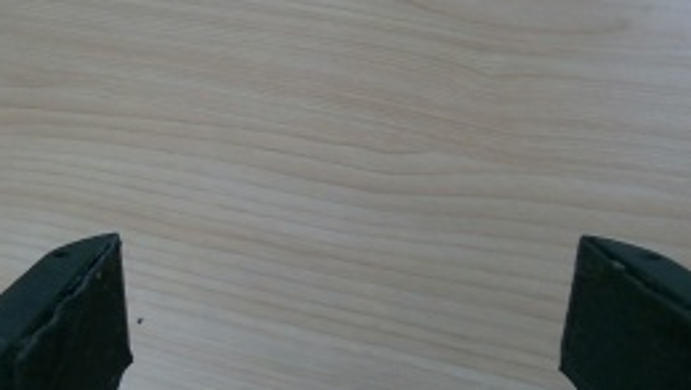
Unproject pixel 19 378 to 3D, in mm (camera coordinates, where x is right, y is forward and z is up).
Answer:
(-36, 59, -20)

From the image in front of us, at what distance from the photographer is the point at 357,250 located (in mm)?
175

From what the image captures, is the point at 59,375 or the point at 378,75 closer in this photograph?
the point at 59,375

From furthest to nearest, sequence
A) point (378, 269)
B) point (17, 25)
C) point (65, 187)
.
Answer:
point (17, 25) > point (65, 187) > point (378, 269)

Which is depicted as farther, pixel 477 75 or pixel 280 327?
pixel 477 75

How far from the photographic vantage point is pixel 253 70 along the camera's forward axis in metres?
0.237

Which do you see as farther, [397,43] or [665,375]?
[397,43]

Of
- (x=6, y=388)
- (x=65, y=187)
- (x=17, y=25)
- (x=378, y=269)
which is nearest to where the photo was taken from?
(x=6, y=388)

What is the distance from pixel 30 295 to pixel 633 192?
175 millimetres

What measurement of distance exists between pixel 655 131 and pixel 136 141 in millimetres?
182

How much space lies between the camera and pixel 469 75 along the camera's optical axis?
23.0cm

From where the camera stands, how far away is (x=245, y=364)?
0.151 meters

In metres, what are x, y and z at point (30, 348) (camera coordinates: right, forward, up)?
(-0.036, 0.062, -0.017)

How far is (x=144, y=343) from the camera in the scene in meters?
0.156

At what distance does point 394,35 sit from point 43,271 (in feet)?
0.655

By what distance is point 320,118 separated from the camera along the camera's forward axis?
0.710 feet

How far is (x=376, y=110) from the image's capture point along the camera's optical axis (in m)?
0.218

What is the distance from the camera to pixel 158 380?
0.148m

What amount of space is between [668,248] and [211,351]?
0.134 m

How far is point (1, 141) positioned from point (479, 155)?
0.588 feet

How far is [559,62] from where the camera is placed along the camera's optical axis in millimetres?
233

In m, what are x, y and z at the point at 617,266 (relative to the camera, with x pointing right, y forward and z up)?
(0.039, 0.086, -0.010)

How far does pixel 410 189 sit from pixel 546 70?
81 mm
